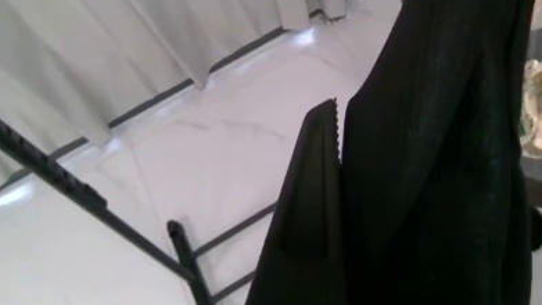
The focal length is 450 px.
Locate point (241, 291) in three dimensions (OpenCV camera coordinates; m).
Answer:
(-0.072, 0.354, 1.178)

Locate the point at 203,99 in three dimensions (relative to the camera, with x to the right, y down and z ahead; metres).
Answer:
(-0.232, -0.186, 1.579)

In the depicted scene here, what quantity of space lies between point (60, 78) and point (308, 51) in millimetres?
797

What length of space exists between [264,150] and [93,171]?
0.58m

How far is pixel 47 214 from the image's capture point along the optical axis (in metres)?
1.48

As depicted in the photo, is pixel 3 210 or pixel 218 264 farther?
pixel 3 210

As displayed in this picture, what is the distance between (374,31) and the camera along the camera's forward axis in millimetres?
1555

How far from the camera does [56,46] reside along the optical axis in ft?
4.45

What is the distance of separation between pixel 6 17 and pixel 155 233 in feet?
2.31

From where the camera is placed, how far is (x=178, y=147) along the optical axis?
1.49 m

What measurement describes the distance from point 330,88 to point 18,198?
108.8cm

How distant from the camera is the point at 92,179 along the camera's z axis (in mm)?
1513

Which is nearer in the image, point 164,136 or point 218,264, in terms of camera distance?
point 218,264

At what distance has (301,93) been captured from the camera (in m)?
1.48

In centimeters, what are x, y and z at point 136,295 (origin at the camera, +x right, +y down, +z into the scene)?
(-35.7, 38.3, 125.5)

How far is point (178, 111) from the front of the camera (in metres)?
1.57

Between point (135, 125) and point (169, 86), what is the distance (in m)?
0.18

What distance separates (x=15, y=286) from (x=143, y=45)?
806mm

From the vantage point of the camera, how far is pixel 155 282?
4.140 feet

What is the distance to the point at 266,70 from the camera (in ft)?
5.17

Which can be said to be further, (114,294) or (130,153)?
(130,153)
